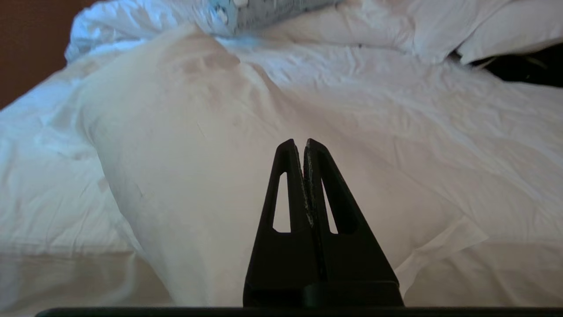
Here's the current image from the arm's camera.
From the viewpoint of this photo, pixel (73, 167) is 58 cm away.
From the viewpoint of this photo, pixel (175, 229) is 36 cm away.
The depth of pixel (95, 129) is 48 cm.
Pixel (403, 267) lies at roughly 36 cm from the camera.
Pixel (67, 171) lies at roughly 57 cm from the camera.
